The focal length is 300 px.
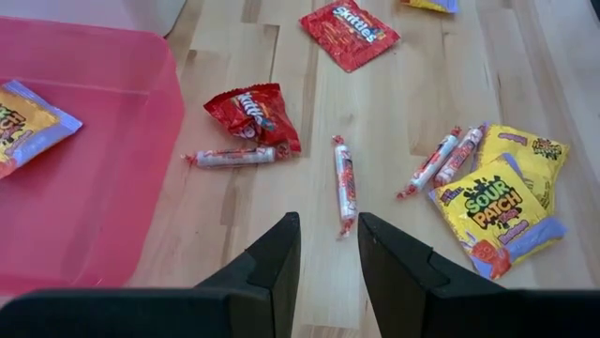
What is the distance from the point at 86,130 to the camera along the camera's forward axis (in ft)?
0.871

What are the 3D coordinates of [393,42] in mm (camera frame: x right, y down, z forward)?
(94, -135, 315)

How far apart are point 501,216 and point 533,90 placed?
0.159 metres

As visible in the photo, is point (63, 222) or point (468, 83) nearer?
point (63, 222)

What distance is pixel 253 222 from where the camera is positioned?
0.784ft

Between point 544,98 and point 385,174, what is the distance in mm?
189

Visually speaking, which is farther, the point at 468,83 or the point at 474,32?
the point at 474,32

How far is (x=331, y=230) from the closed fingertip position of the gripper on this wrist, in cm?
13.3

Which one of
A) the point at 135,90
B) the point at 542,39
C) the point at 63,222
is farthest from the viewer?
the point at 542,39

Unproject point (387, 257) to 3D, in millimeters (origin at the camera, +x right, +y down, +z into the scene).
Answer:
(22, 22, 78)

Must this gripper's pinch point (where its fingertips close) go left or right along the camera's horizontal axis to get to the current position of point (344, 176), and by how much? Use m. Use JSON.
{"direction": "right", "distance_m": 0.024}

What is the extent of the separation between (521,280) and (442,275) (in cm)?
22.3

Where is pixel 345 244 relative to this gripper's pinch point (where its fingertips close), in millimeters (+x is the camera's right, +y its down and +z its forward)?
(23, 37, 125)

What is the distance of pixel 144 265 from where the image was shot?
0.733ft

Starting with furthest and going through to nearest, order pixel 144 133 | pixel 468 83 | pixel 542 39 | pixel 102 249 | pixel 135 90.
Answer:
pixel 542 39 > pixel 468 83 > pixel 135 90 > pixel 144 133 > pixel 102 249

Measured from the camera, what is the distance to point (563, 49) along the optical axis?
0.326 m

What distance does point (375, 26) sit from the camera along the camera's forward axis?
1.054 ft

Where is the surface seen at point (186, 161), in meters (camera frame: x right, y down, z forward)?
(-0.099, -0.009, 0.258)

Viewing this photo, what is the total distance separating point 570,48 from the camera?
327 mm

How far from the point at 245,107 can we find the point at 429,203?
17.4 cm

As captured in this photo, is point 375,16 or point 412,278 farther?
point 375,16

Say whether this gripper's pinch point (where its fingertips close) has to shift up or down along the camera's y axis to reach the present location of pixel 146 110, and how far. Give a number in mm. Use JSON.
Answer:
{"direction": "up", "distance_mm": 60}

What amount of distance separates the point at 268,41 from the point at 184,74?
0.302ft

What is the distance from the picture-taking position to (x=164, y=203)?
0.243m

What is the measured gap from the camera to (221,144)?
26.6cm

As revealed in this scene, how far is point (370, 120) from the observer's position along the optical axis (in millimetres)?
281

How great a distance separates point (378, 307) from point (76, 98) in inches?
12.58
